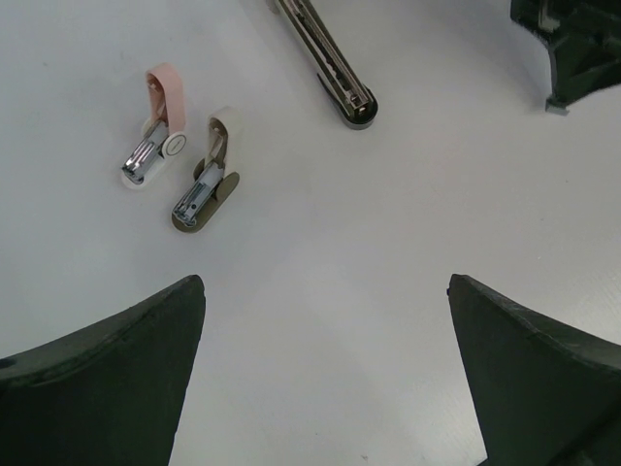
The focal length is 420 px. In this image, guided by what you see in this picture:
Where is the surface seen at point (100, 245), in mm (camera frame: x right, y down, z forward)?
(-177, 10, 361)

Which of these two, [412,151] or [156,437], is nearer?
[156,437]

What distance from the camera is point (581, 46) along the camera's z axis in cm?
26.2

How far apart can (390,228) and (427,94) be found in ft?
0.39

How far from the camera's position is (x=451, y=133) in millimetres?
341

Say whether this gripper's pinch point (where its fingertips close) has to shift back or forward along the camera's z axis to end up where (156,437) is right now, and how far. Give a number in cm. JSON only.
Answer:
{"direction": "back", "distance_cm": 3.9}

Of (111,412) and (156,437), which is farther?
(156,437)

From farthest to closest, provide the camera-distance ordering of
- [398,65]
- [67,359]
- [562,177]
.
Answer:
[398,65], [562,177], [67,359]

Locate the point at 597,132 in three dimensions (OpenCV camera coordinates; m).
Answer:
(0.234, -0.082, 0.327)

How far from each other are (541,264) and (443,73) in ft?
0.58

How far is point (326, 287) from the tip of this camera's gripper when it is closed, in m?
0.19

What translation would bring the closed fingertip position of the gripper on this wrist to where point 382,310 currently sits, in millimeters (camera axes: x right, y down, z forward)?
(51, 42, 178)

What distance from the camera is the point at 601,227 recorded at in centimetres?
31.6

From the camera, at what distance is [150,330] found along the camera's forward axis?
106 mm

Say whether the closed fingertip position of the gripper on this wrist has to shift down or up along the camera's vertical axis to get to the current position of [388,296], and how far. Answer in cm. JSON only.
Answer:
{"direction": "down", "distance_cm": 3.2}

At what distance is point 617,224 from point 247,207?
11.67 inches

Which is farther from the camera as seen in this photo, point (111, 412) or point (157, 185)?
point (157, 185)

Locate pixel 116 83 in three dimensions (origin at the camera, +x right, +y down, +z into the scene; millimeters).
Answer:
(-172, -133, 381)

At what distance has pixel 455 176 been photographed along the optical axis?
13.20 inches

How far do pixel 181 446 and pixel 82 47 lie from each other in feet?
1.17

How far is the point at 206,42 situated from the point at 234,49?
0.089 ft

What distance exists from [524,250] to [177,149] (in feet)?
0.97

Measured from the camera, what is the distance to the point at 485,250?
0.32m

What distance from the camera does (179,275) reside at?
0.35 metres

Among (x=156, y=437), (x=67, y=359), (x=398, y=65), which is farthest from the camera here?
(x=398, y=65)

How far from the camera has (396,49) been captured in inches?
14.05

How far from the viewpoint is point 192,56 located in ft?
1.24
